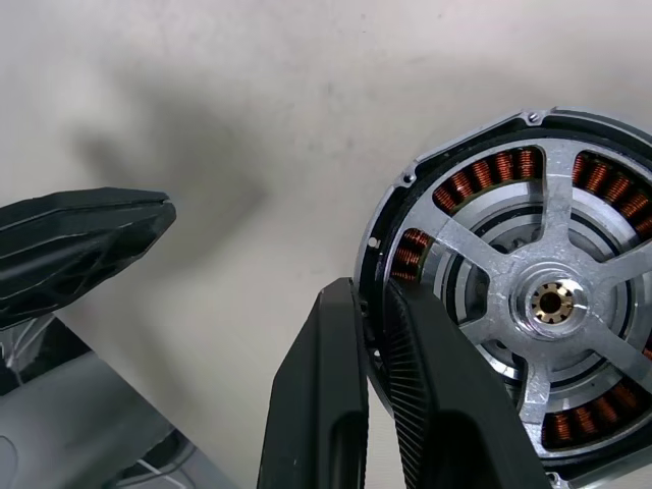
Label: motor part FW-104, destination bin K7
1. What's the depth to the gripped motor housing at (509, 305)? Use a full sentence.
From the viewpoint of this photo, the gripped motor housing at (509, 305) is 0.088 meters away.
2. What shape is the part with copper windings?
It is round, like a wheel with spokes.
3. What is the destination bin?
The destination bin is K7.
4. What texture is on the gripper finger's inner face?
It has a row of fine parallel ridges.
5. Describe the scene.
A round metal part with copper windings, which looks like an electric motor, is at the right, with black gripper fingers at its edge. Behind it is a pale, slightly marked surface. Another dark, pointed part reaches in from the left, and some grey equipment and cables show at the lower left.
